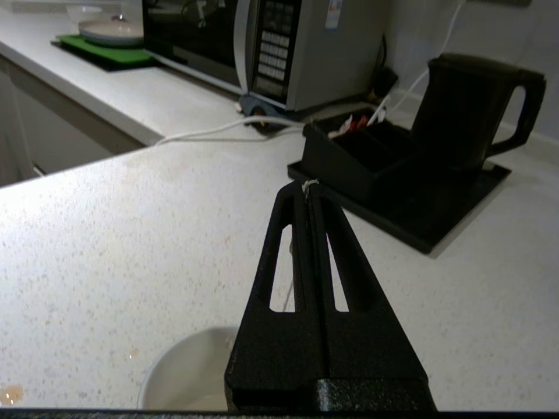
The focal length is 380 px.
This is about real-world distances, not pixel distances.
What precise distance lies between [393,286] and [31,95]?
1109mm

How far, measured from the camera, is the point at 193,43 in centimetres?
84.8

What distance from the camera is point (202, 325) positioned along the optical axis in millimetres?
339

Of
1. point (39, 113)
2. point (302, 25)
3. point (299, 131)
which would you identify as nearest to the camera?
point (302, 25)

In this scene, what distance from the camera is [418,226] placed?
1.678 ft

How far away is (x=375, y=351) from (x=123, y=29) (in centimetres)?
121.1

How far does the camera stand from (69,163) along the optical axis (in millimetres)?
1056

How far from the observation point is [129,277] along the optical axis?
1.224ft

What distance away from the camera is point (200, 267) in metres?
0.399

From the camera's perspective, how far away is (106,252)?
39.8 cm

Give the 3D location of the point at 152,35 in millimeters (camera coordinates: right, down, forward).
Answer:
(-308, -423, 925)

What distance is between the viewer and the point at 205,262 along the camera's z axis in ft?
1.334

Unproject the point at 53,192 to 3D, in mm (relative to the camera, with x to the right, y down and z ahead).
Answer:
(-282, -21, 469)

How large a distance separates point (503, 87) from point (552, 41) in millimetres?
297

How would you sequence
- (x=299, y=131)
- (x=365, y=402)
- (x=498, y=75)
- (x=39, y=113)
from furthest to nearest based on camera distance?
1. (x=39, y=113)
2. (x=299, y=131)
3. (x=498, y=75)
4. (x=365, y=402)

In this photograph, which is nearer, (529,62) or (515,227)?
(515,227)

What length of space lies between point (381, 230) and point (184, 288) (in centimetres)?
27.0

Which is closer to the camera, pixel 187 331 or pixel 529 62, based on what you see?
pixel 187 331

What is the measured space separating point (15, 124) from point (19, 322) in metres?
1.192

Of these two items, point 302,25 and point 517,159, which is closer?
point 302,25

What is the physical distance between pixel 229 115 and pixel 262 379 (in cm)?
74.5

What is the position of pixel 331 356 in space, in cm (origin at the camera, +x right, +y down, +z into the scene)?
(1.0, 2.8, 7.1)

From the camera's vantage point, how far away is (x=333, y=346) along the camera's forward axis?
0.239 ft
